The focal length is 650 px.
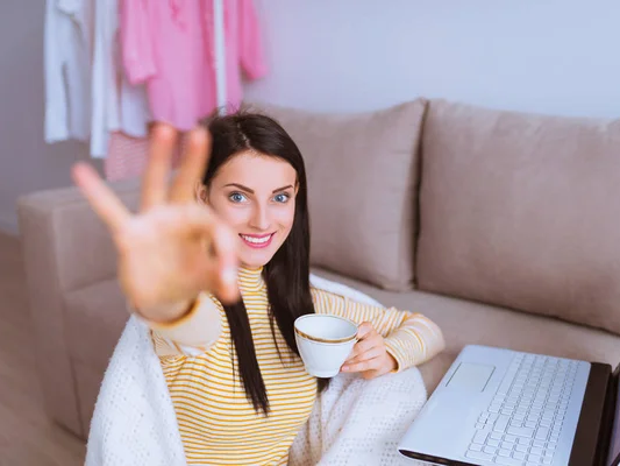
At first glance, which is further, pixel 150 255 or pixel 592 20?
pixel 592 20

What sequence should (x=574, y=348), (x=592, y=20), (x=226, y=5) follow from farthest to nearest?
1. (x=226, y=5)
2. (x=592, y=20)
3. (x=574, y=348)

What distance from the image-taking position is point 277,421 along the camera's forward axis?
93 cm

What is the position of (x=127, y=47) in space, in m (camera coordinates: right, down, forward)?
(-0.55, -0.56, 1.94)

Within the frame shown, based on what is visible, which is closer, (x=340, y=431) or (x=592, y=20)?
(x=340, y=431)

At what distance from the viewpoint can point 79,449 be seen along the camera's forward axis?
1.65 meters

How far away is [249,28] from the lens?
81.8 inches

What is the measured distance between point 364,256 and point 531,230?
396 millimetres

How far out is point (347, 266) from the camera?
1574 mm

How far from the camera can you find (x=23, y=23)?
3.02 meters

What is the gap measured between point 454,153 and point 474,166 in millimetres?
60

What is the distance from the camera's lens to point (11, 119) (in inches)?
132

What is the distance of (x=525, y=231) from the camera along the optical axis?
51.2 inches

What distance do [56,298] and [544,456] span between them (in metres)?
1.20

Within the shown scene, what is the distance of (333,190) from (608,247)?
0.61 m

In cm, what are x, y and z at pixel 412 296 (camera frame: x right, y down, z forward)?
(24, 15, 150)

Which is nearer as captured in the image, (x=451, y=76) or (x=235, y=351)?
(x=235, y=351)

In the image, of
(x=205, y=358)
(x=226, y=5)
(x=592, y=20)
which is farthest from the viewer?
(x=226, y=5)

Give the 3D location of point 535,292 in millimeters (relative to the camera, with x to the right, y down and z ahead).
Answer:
(462, 123, 1322)

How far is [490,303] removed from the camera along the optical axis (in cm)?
143

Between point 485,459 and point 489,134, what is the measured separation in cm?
81

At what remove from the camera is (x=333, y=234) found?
1.55 meters

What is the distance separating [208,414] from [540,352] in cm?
67
